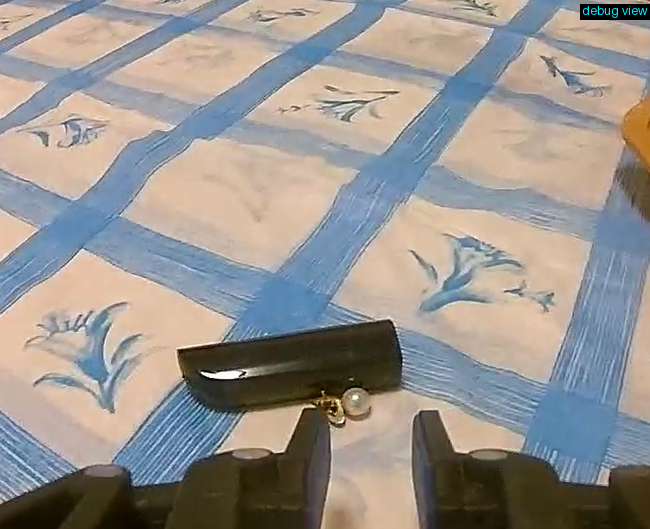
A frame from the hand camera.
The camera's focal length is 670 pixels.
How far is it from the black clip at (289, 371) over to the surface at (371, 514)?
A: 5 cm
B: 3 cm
A: 5 cm
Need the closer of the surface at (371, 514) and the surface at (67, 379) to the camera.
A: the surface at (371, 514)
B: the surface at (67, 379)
A: the surface at (371, 514)
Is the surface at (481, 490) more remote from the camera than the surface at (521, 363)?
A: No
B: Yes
A: No
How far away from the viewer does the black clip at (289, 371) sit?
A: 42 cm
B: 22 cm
B: 22 cm
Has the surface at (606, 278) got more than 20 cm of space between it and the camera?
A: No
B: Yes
B: Yes
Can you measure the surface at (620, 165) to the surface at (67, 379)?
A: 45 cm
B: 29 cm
B: 29 cm
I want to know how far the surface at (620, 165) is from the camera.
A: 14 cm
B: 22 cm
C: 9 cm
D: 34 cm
D: 34 cm
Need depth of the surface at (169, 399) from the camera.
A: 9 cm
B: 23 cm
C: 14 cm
B: 23 cm
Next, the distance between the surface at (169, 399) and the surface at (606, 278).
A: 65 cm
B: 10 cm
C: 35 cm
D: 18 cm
D: 18 cm
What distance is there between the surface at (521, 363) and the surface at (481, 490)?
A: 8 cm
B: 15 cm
B: 15 cm
